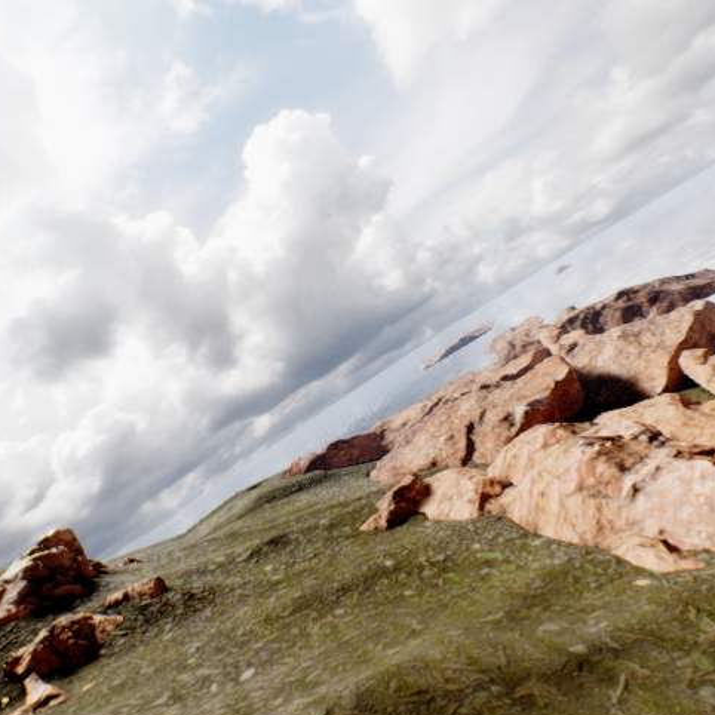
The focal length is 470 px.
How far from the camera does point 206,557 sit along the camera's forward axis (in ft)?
191

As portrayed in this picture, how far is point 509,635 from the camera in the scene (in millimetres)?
22962

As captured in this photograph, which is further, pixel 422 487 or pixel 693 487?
pixel 422 487

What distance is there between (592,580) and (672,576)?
12.5ft

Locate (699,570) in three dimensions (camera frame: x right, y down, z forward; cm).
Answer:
(1736, 1090, 2675)

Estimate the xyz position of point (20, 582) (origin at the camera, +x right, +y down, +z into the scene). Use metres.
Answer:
(-31.77, 21.11, 42.89)

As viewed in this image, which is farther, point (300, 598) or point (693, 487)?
point (300, 598)

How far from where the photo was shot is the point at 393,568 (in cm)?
3887

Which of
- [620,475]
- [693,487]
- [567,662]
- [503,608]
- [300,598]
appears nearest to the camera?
[567,662]

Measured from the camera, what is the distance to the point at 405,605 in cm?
3232

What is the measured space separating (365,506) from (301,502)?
18.7 meters

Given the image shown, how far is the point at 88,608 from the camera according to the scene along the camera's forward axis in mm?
42021

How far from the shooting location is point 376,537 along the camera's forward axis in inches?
2029

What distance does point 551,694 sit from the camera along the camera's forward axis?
18.4 m

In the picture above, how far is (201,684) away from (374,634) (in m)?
10.5

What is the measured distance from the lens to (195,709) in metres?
23.6

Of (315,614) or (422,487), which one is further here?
(422,487)

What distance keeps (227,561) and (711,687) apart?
147 feet

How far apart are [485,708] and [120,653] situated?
3055cm

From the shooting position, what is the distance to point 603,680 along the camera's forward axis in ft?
62.0

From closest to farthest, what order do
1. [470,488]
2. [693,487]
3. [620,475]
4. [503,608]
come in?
[503,608], [693,487], [620,475], [470,488]

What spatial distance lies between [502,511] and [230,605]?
25.5 metres

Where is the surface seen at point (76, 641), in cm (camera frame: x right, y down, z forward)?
(-2225, 2236, 3665)
